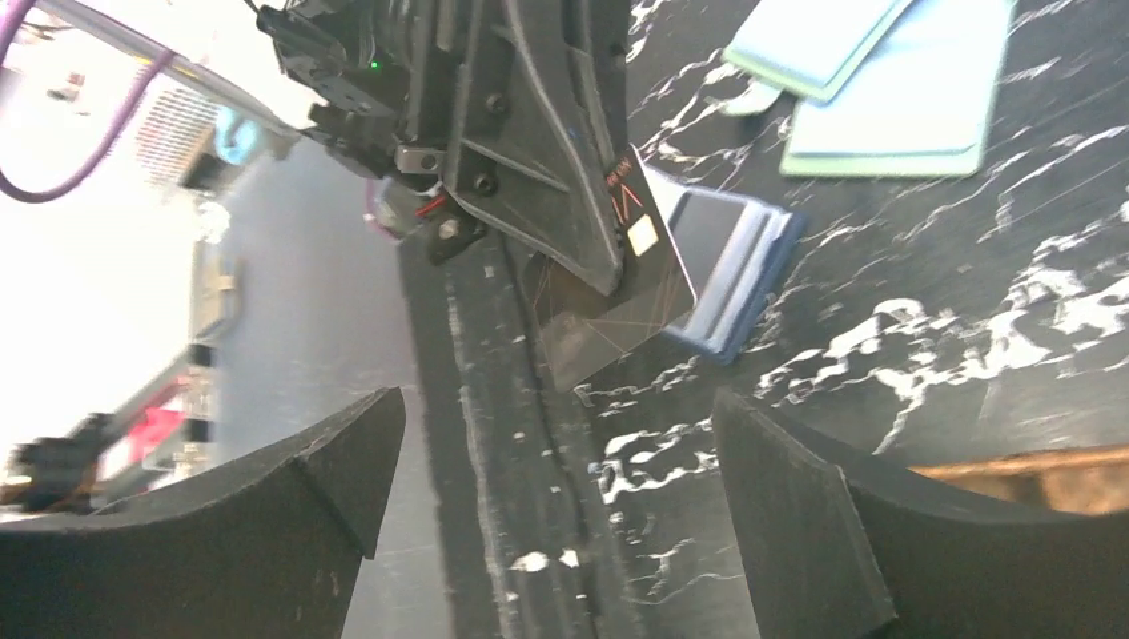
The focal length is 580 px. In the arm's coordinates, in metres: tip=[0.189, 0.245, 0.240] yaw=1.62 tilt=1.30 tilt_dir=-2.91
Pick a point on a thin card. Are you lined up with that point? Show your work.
Thin card: pixel (594, 326)
Where the gripper would land if it went straight down: (766, 476)
Gap right in the image ≈ -0.002 m
Gap up in the image ≈ 0.031 m
Image right, in the arm's axes = (cos(yaw), sin(yaw)) = (cos(1.62), sin(1.62)) = (-0.049, 0.999)
Image up, in the arm's axes = (-sin(yaw), cos(yaw)) = (-0.999, -0.049)
Move = gap right × image right + gap up × image up = -0.002 × (-0.049, 0.999) + 0.031 × (-0.999, -0.049) = (-0.031, -0.004) m
Goal = tip + move = (0.189, 0.245) + (-0.031, -0.004) = (0.158, 0.241) m
Length of the move = √((-0.031)² + (-0.004)²) = 0.031 m
Lined up (within 0.02 m)? 0.031 ≥ 0.02, so no
